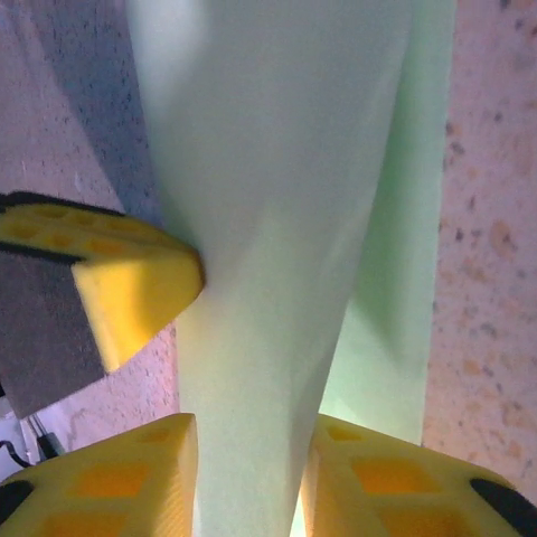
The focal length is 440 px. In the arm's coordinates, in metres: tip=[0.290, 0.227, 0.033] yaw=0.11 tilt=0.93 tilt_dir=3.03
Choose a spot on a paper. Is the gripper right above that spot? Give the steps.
Paper: at (269, 95)
Spot straight below the gripper: (319, 399)
Error right in the image ≈ -0.020 m
Error up in the image ≈ 0.071 m
Image right, in the arm's axes = (cos(yaw), sin(yaw)) = (cos(0.11), sin(0.11)) = (0.994, 0.110)
Image up, in the arm's axes = (-sin(yaw), cos(yaw)) = (-0.110, 0.994)
Move = error right * image right + error up * image up = -0.020 * (0.994, 0.110) + 0.071 * (-0.110, 0.994) = (-0.028, 0.068) m
Goal = tip + move = (0.290, 0.227) + (-0.028, 0.068) = (0.262, 0.295) m
Length of the move = sqrt((-0.028)^2 + 0.068^2) = 0.074 m
Lined up (within 0.02 m)? 0.074 >= 0.02, so no
